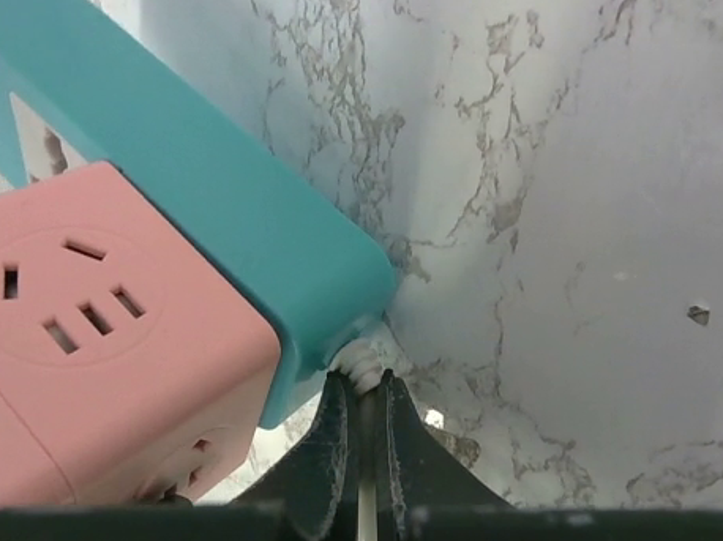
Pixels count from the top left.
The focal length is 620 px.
The pink plug near (68, 350) is how far from the camera?
(A) 11 mm
(B) 103 mm
(C) 48 mm
(D) 23 mm
B
What is the depth value of point (59, 434)?
(A) 146 mm
(B) 58 mm
(C) 92 mm
(D) 37 mm
C
Please determine whether the teal strip near (163, 161) is closer to the camera than point (327, 183).
(A) Yes
(B) No
A
how about point (703, 156), is it farther than 70 mm from the camera
(A) No
(B) Yes
B
